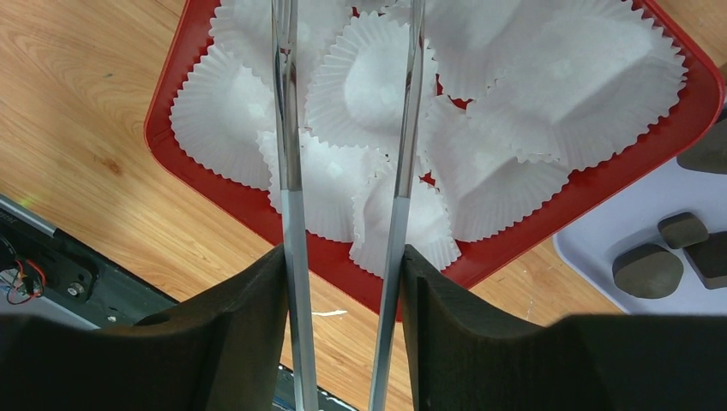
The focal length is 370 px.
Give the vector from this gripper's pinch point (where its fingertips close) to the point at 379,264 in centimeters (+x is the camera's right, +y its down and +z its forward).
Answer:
(1.8, 1.9, 8.6)

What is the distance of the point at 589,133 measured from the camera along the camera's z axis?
16.4cm

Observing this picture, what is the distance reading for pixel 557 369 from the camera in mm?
37

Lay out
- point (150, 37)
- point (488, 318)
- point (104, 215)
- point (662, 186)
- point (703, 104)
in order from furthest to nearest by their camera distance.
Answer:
point (104, 215) > point (150, 37) > point (662, 186) > point (703, 104) > point (488, 318)

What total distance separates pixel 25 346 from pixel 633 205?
25.2 centimetres

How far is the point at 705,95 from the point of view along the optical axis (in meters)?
0.127

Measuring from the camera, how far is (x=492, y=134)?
6.95 inches

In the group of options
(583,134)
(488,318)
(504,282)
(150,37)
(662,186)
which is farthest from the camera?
(504,282)

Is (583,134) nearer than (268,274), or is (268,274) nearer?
(268,274)

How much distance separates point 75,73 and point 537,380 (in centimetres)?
31.0

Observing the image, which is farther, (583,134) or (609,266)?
(609,266)

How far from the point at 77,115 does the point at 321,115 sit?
7.78 inches

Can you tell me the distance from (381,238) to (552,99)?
120 mm

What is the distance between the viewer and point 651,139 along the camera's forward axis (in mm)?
147

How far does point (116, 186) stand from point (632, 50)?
0.341 m

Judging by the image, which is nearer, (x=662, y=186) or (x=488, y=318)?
(x=488, y=318)

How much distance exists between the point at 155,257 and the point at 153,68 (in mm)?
178

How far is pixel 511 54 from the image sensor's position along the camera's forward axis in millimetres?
159

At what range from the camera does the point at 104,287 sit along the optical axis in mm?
375

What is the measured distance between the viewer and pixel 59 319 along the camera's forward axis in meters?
0.434

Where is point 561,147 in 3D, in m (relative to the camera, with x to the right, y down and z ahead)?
(0.093, -0.026, 0.169)

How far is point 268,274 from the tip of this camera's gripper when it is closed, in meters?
0.047

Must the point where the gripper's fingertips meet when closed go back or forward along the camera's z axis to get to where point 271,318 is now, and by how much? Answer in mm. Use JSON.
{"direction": "back", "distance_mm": 40}

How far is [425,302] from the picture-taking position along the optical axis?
0.091m

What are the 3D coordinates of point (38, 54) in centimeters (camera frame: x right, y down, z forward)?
(-21.2, -9.9, 24.1)

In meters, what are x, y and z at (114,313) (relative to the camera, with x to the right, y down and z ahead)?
(-0.263, 0.118, 0.392)

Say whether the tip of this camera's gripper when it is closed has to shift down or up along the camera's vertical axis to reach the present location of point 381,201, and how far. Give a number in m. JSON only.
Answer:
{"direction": "up", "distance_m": 0.021}
